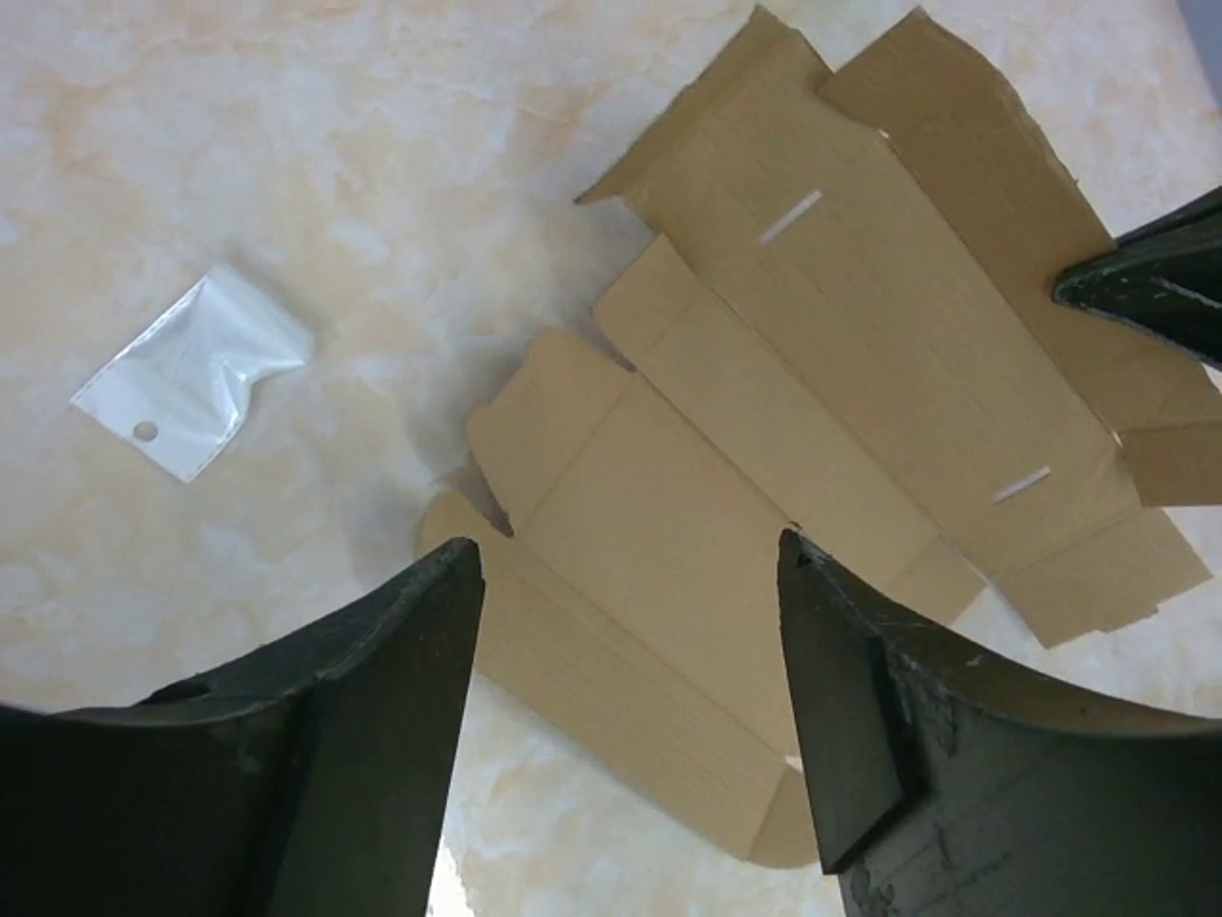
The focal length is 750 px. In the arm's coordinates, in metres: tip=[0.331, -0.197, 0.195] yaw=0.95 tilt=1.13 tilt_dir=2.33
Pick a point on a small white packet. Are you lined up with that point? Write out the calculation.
Small white packet: pixel (172, 396)
Spot straight below the gripper: (474, 595)
Offset right in the image ≈ -0.119 m
Offset up in the image ≈ 0.071 m
Image right, in the arm's axes = (cos(yaw), sin(yaw)) = (cos(0.95), sin(0.95)) = (0.582, 0.813)
Image up, in the arm's axes = (-sin(yaw), cos(yaw)) = (-0.813, 0.582)
Move = offset right × image right + offset up × image up = -0.119 × (0.582, 0.813) + 0.071 × (-0.813, 0.582) = (-0.127, -0.055) m
Goal = tip + move = (0.331, -0.197) + (-0.127, -0.055) = (0.204, -0.252) m
Distance to move = √((-0.127)² + (-0.055)²) = 0.138 m
Lined up (within 0.02 m)? 0.138 ≥ 0.02, so no
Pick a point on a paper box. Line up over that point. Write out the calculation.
Paper box: pixel (863, 373)
Spot straight below the gripper: (474, 595)
Offset right in the image ≈ 0.172 m
Offset up in the image ≈ 0.105 m
Image right, in the arm's axes = (cos(yaw), sin(yaw)) = (cos(0.95), sin(0.95)) = (0.582, 0.813)
Image up, in the arm's axes = (-sin(yaw), cos(yaw)) = (-0.813, 0.582)
Move = offset right × image right + offset up × image up = 0.172 × (0.582, 0.813) + 0.105 × (-0.813, 0.582) = (0.015, 0.201) m
Goal = tip + move = (0.331, -0.197) + (0.015, 0.201) = (0.346, 0.004) m
Distance to move = √(0.015² + 0.201²) = 0.202 m
Lined up before the move (within 0.02 m)? 0.202 ≥ 0.02, so no
